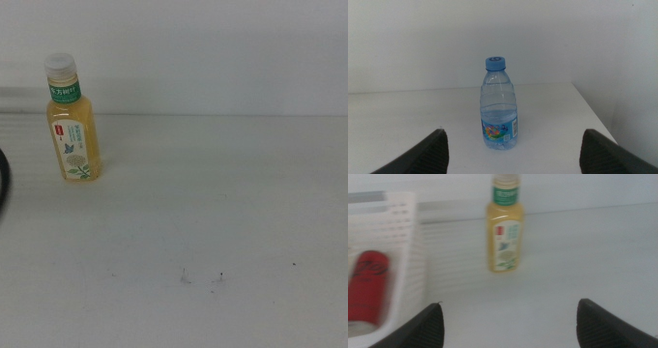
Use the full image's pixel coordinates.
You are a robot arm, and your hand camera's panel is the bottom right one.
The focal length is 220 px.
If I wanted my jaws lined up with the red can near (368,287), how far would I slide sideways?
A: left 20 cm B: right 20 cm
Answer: A: left 20 cm
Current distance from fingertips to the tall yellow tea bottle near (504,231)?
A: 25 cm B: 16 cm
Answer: A: 25 cm
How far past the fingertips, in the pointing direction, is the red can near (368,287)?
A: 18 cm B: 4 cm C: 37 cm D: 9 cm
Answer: A: 18 cm
